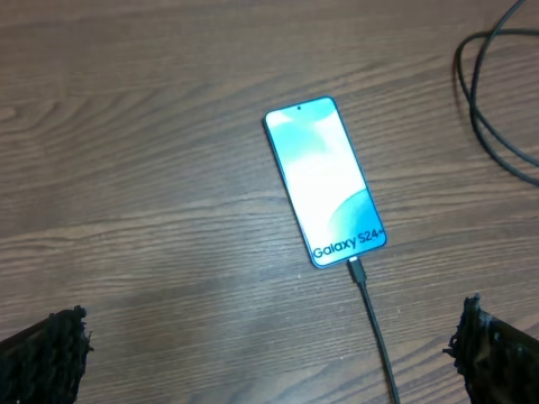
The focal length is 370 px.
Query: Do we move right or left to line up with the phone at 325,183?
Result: Right.
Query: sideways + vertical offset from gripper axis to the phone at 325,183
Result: Right 6.2 centimeters / down 6.4 centimeters.
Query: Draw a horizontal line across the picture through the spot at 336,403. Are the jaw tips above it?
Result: Yes.
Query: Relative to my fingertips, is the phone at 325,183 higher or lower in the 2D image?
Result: Higher.
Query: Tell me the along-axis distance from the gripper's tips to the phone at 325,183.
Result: Around 24.9 centimeters.
